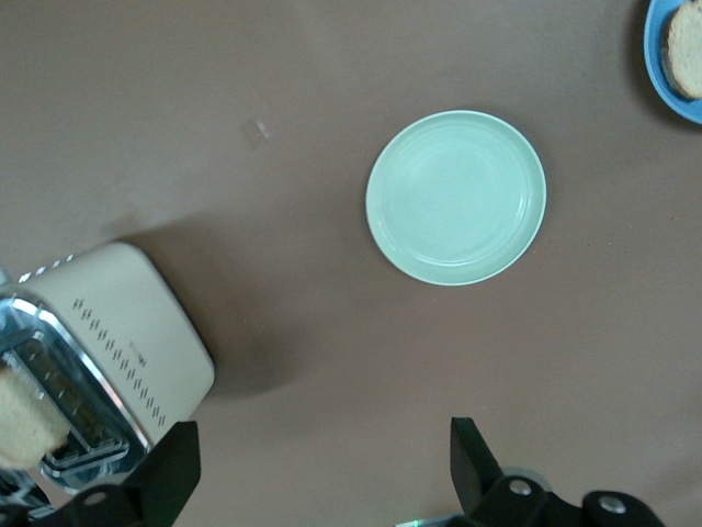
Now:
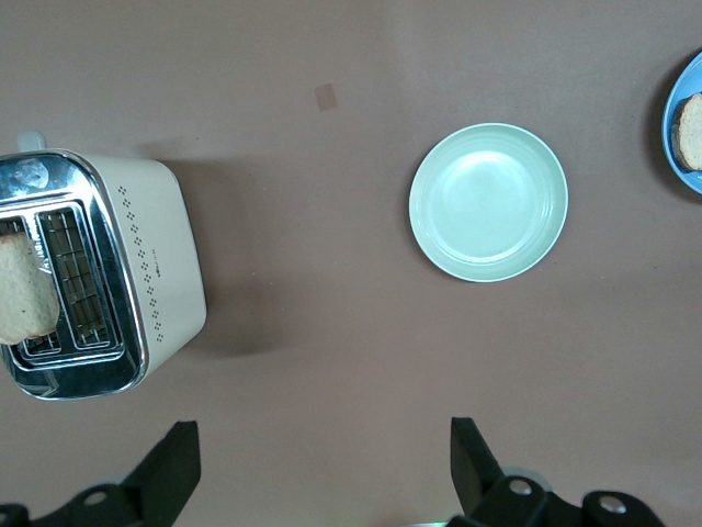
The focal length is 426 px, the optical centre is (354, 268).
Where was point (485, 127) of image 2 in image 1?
[430, 119]
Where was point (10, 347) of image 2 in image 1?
[39, 463]
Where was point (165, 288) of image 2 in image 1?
[154, 372]
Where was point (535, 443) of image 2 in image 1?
[572, 420]
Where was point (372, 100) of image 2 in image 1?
[302, 122]
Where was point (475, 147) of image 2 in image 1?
[426, 142]
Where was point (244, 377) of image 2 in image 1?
[267, 411]
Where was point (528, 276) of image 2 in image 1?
[522, 261]
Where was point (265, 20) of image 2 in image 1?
[170, 71]
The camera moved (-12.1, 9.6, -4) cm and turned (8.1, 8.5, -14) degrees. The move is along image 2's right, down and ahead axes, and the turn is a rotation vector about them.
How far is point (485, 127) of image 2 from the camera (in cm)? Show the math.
Match in image 1: (430, 119)
Lens distortion: small
Corrected for the turn = (430, 119) rotated by (-8.1, -8.5, 14) degrees = (390, 199)
Disparity in x = 390 - 485 = -95 px
Pixels from centre = 390 - 354 = 36 px
Depth = (focal length × move right - pixels from centre × move ahead) / disparity = (426 × (-12.1) - 36 × (-4)) / (-95) = (-5154.6 - (-144)) / (-95) = -5010.6 / (-95) = 52.7 cm
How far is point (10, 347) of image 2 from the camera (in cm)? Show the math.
Match in image 1: (39, 463)
Lens distortion: small
Corrected for the turn = (39, 463) rotated by (-8.1, -8.5, 14) degrees = (-159, 465)
Disparity in x = -159 - 10 = -169 px
Pixels from centre = -159 - 354 = -513 px
Depth = (focal length × move right - pixels from centre × move ahead) / disparity = (426 × (-12.1) - (-513) × (-4)) / (-169) = (-5154.6 - 2052) / (-169) = -7206.6 / (-169) = 42.6 cm
